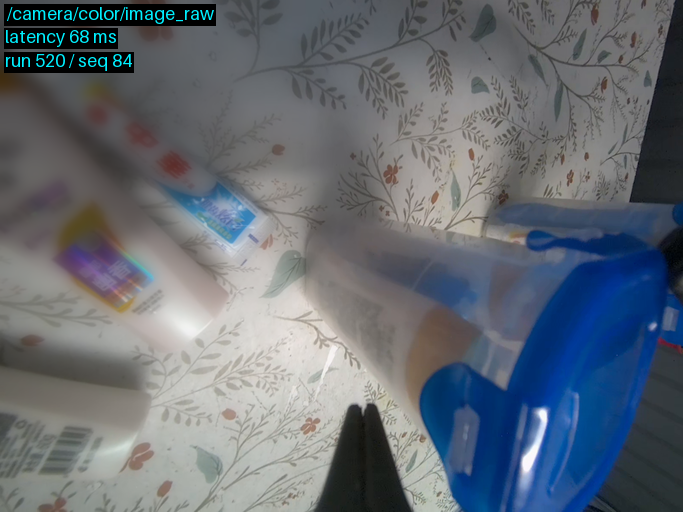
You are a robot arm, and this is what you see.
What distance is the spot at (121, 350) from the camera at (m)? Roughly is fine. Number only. 0.15
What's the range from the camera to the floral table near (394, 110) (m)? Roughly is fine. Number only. 0.19
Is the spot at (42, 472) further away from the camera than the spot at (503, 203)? Nope.
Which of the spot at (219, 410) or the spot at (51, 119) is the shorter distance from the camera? spot at (51, 119)
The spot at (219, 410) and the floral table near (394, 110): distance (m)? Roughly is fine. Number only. 0.21
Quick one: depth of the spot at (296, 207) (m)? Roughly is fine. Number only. 0.17
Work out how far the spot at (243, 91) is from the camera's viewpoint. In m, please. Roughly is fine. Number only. 0.15
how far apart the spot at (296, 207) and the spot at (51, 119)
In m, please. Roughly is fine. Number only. 0.10
